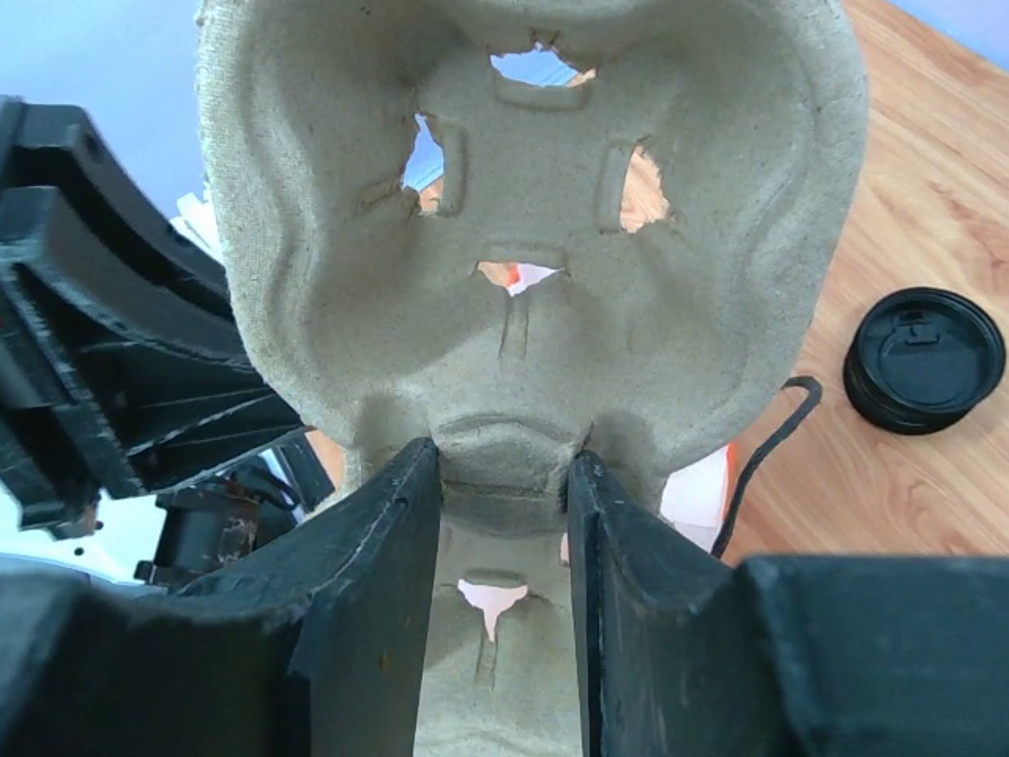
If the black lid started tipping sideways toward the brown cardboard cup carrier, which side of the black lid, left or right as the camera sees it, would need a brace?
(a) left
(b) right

(a) left

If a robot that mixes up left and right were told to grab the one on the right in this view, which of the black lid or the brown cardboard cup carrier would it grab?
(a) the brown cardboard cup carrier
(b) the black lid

(a) the brown cardboard cup carrier

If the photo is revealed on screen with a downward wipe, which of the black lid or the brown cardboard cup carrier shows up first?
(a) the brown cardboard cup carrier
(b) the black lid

(a) the brown cardboard cup carrier

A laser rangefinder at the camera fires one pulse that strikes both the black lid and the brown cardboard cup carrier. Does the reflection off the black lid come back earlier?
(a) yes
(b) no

(b) no

